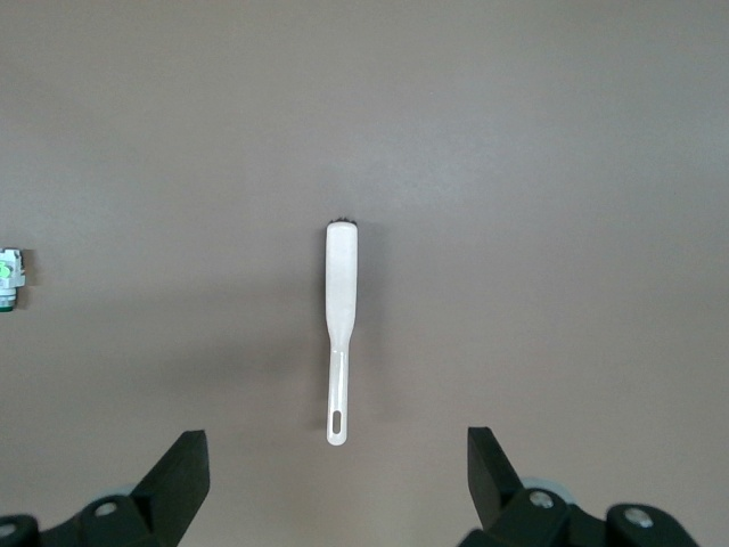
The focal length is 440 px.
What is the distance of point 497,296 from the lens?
610 millimetres

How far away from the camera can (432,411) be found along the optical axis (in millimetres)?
630

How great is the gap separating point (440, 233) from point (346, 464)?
0.358 m

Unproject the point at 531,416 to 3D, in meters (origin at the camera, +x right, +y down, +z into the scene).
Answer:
(0.237, 0.204, 0.633)

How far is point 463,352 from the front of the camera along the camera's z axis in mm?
620

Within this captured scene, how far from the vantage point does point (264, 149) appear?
22.80 inches

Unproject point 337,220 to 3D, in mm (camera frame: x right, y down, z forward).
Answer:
(-40, -73, 592)

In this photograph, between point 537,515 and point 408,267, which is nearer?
point 537,515

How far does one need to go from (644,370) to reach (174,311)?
669mm

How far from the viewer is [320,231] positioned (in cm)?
59.7

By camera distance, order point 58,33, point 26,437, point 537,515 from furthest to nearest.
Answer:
point 26,437 > point 58,33 > point 537,515

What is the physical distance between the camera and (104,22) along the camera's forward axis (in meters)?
0.554

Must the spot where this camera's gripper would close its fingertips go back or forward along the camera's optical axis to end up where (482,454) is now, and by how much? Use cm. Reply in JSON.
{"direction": "back", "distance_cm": 3.4}

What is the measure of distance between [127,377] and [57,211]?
0.244m

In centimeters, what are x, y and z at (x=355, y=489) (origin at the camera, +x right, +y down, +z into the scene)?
(-1.7, 31.3, 64.2)

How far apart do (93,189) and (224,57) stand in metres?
0.246

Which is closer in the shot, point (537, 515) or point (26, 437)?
point (537, 515)

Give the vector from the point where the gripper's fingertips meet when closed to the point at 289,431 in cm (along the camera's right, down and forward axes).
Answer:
(-10.0, 16.4, 46.5)

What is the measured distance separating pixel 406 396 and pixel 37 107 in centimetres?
62.3

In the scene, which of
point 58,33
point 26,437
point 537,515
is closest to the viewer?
point 537,515

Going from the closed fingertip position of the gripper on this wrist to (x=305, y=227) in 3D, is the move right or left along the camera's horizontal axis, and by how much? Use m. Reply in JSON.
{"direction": "left", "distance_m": 0.072}

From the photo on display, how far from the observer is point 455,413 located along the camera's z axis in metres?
0.630

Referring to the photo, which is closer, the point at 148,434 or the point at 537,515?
the point at 537,515

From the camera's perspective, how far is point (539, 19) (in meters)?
0.563

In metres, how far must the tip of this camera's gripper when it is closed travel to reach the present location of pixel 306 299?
0.451

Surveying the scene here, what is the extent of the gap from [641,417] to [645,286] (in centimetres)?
19.4

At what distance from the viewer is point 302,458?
2.082 feet
